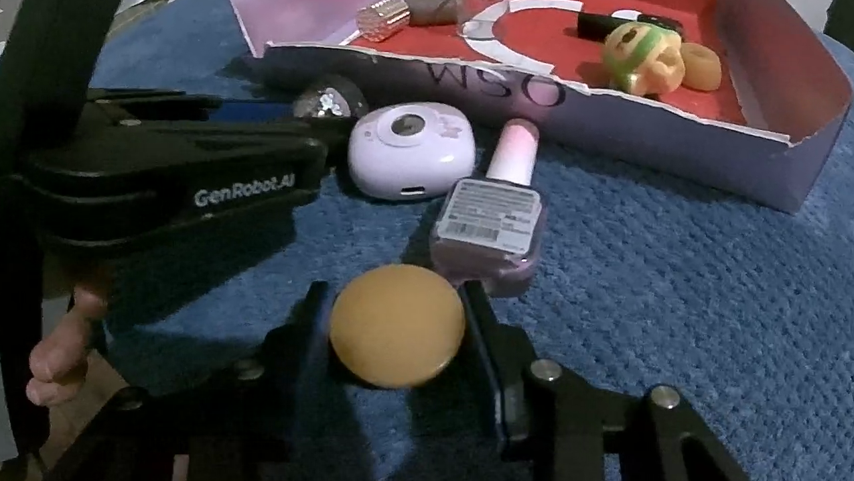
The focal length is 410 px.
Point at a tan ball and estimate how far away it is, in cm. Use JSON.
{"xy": [398, 317], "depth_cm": 10.9}
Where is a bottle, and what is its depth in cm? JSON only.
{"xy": [487, 230], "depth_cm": 12.4}
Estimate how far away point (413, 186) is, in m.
0.154
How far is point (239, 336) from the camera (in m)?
0.129
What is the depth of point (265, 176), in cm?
10.3
